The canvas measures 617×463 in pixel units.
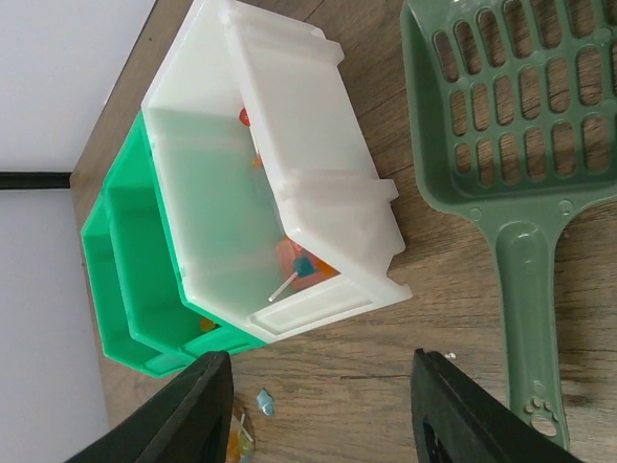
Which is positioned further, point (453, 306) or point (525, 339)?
point (453, 306)

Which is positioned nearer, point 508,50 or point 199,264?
point 508,50

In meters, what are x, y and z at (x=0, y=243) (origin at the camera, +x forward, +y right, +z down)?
(0.797, -0.601, 0.023)

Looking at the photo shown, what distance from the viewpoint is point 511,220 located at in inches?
6.09

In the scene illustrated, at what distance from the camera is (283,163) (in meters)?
0.173

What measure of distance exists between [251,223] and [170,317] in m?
0.130

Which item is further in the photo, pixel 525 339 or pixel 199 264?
pixel 199 264

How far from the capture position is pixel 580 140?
15.3 centimetres

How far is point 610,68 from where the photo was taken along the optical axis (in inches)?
5.69

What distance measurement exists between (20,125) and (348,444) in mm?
702

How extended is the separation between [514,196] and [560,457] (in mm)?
122

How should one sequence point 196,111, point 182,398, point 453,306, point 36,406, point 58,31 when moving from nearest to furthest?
point 182,398 < point 453,306 < point 196,111 < point 58,31 < point 36,406

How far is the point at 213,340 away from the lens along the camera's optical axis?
31.3 cm

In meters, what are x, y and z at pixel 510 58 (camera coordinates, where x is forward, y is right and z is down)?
(0.169, 0.086, -0.073)

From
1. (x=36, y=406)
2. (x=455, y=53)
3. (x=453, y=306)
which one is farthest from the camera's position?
(x=36, y=406)

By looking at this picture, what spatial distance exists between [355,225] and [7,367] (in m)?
0.837

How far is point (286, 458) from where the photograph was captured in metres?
0.331

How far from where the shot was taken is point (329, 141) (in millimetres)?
207

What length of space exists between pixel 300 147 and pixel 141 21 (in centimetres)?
43.2

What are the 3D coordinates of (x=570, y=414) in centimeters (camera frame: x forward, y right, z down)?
(16.7, 10.9, 7.6)

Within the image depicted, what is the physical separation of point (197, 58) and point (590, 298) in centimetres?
23.4

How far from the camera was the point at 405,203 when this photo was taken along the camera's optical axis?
220 millimetres

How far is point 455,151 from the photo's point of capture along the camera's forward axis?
0.634ft
